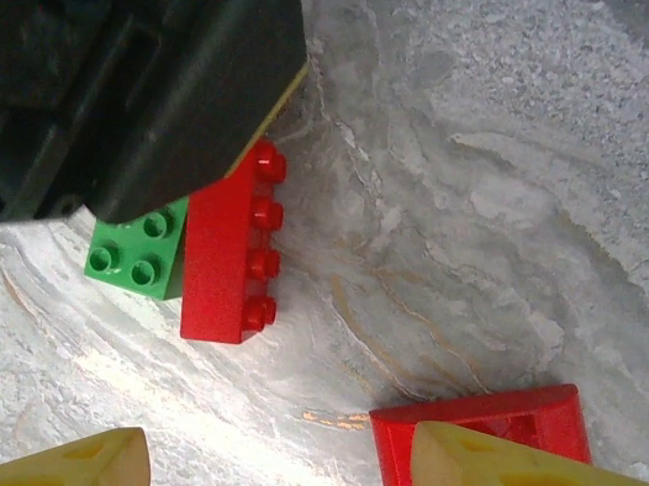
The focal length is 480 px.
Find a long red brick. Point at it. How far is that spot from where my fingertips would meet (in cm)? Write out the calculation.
Where the fingertips would meet: pixel (281, 449), depth: about 9.3 cm
Long red brick: pixel (231, 260), depth: about 14.2 cm
Ahead = object depth - fingertip depth = 14.2 - 9.3 = 4.9 cm
Right of the fingertips: about -1.4 cm
Down from the fingertips: about -3.7 cm
Total distance = sqrt(ahead^2 + right^2 + down^2) = sqrt(4.9^2 + (-1.4)^2 + (-3.7)^2) = 6.3 cm
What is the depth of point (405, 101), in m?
0.160
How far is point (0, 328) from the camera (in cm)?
19.6
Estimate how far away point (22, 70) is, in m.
0.063
